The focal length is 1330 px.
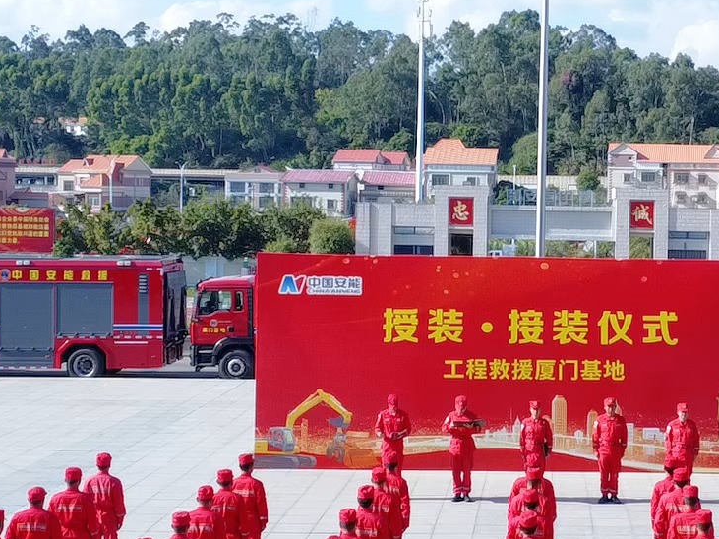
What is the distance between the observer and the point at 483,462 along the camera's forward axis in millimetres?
16109

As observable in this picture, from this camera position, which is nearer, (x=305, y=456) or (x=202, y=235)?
(x=305, y=456)

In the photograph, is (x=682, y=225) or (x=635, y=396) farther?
(x=682, y=225)

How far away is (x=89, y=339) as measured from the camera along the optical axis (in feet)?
87.0

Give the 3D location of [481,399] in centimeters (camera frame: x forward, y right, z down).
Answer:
(1604, 147, 157)

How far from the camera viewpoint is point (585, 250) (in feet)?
164

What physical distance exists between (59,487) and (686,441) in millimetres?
7095

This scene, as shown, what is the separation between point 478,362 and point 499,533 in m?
3.14

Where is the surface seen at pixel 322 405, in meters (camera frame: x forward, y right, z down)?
(16.28, -0.42, 1.63)

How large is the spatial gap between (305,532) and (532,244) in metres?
34.8

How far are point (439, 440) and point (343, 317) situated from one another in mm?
1886

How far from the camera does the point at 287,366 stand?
53.5 feet

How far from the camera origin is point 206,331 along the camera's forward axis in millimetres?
26780

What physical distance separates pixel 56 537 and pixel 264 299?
6.44 m

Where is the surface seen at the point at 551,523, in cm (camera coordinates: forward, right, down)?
(1047, 151, 201)

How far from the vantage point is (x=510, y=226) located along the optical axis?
41959mm

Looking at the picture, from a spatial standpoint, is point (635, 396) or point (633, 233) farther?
point (633, 233)

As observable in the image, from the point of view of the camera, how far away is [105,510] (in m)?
11.1

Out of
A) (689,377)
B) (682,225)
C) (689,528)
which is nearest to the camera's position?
(689,528)

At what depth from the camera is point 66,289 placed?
2627 centimetres

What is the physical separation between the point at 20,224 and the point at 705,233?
20.6 meters

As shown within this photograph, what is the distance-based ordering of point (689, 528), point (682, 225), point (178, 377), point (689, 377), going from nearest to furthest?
point (689, 528) < point (689, 377) < point (178, 377) < point (682, 225)

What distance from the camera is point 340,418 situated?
640 inches
